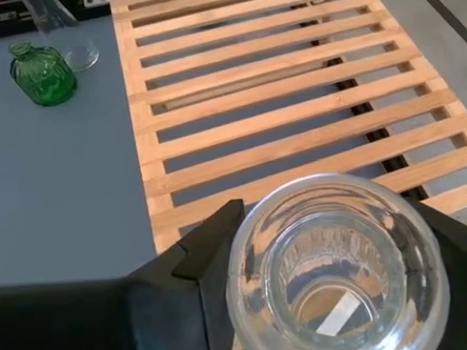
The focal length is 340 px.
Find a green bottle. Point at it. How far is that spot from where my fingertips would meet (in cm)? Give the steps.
Where the fingertips would meet: at (319, 219), depth ≈ 10.9 cm
Green bottle: at (42, 75), depth ≈ 44.7 cm
Ahead = object depth - fingertip depth = 44.7 - 10.9 = 33.8 cm
Right of the fingertips ≈ -33.1 cm
Down from the fingertips ≈ -13.2 cm
Total distance = √(ahead² + right² + down²) = √(33.8² + (-33.1)² + (-13.2)²) = 49.1 cm
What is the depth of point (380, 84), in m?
0.286
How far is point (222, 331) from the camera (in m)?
0.080
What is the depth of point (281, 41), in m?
0.305
